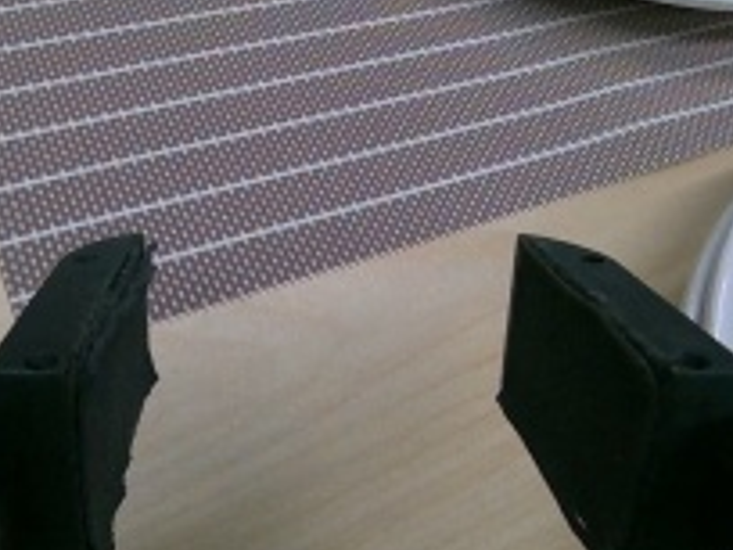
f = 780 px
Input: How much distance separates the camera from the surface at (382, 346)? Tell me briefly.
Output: 159 mm from the camera.
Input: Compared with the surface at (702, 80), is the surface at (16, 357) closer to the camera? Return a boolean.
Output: true
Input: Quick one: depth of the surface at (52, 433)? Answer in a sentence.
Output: It's roughly 69 mm from the lens.
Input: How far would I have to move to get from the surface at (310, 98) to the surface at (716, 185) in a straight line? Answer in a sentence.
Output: The distance is about 104 mm.
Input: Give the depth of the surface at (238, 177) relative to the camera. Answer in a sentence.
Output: That's 169 mm.
